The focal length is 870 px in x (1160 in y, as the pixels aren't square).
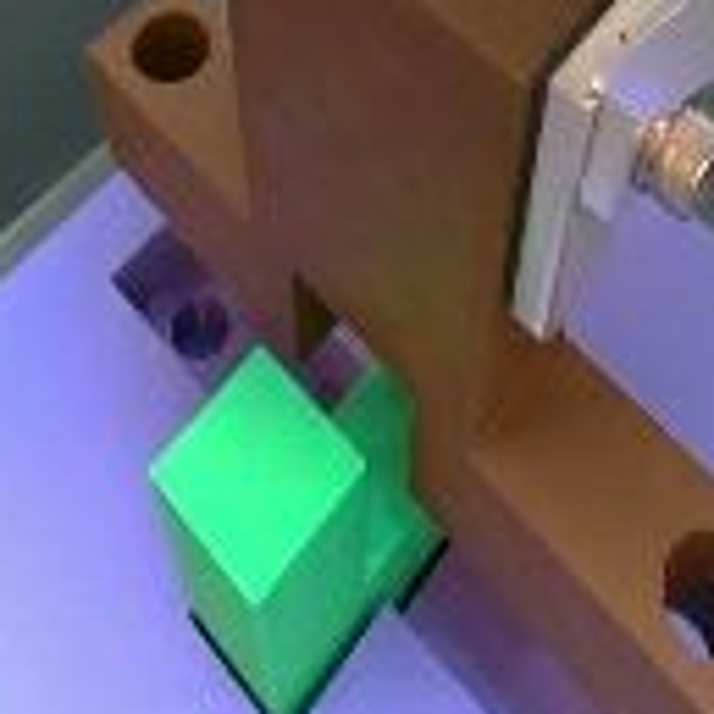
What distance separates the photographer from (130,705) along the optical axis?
0.199 m

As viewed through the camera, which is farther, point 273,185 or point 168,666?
point 168,666

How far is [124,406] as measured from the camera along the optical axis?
23.2 centimetres

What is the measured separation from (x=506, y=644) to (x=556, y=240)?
13.0 centimetres

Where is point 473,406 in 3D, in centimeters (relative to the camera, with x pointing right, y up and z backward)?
(2.0, -0.6, -15.1)

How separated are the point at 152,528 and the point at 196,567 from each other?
0.157 ft

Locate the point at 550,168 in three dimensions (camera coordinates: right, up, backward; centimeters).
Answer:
(2.5, 1.8, -11.0)

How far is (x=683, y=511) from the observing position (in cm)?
15.7

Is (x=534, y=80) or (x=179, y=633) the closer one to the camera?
(x=534, y=80)

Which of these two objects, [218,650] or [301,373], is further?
[301,373]

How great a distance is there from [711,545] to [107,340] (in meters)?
0.160

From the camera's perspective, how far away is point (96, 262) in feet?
0.830

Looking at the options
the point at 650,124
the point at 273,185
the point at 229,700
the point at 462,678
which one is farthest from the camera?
the point at 462,678

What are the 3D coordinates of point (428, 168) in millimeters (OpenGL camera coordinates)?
(10, 20, -124)

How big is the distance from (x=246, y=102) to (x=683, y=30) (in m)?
0.082

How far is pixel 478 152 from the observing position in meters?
0.114

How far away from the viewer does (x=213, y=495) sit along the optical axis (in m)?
0.162

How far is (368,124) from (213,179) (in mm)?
67

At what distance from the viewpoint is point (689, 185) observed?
0.103 m

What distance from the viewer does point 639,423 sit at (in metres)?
0.165

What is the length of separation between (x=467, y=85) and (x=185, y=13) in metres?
0.121

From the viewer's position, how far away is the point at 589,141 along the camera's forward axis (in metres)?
0.105

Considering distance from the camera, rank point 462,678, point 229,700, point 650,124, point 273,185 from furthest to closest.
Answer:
point 462,678
point 229,700
point 273,185
point 650,124
